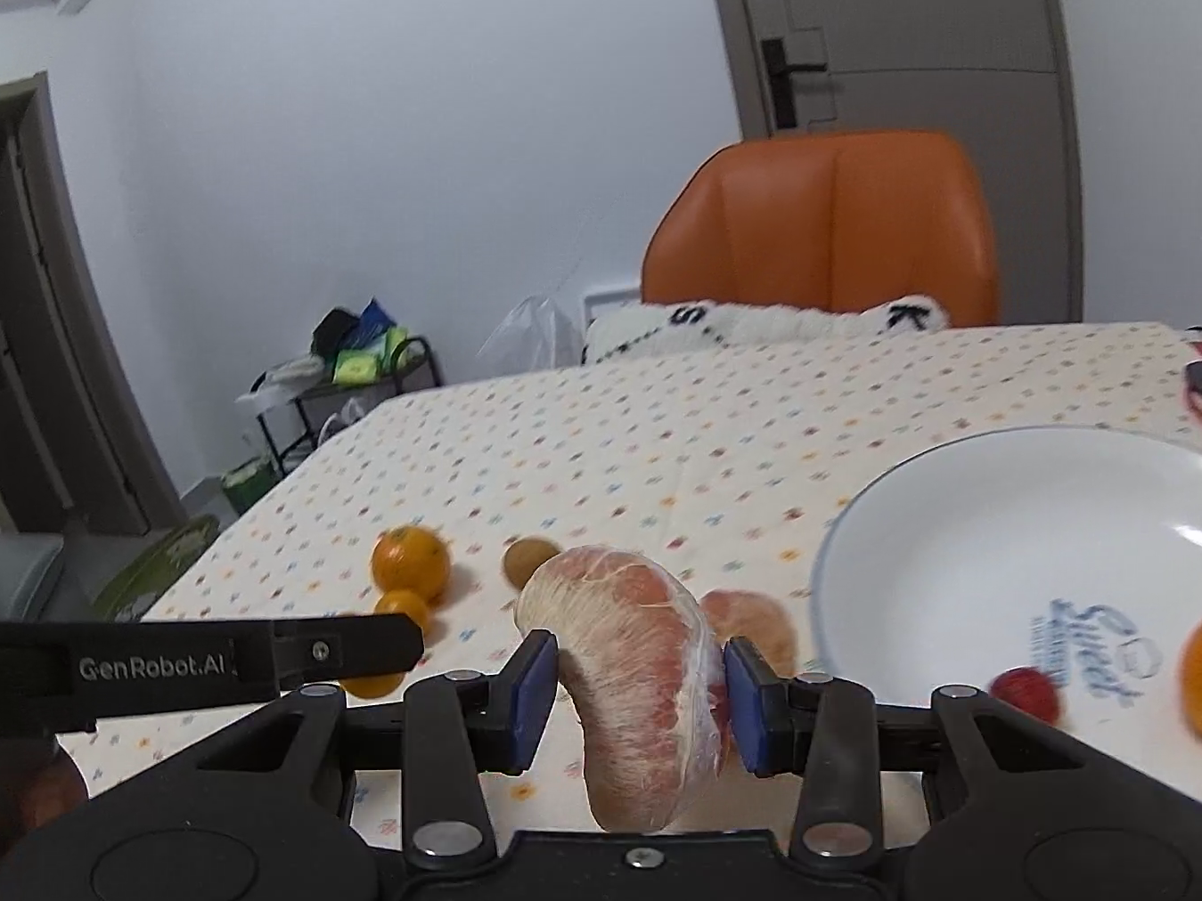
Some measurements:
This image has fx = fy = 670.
[request] Passing an item from the spot of the peeled pomelo segment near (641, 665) to the spot of the small red fruit near (1027, 689), which image direction does it move: right or left?
[reply] right
[request] Which side of the image centre has room free of the white plate near (1077, 553), left or right?
[reply] left
[request] To centre the small red fruit near (1027, 689) in the photo, should the small red fruit near (1027, 689) be slid right or left, as seen from the camera?
[reply] left
[request] If this photo were rotated a quarter turn anticlockwise, which part would the white plate near (1077, 553) end up in, bottom or top?
[reply] top
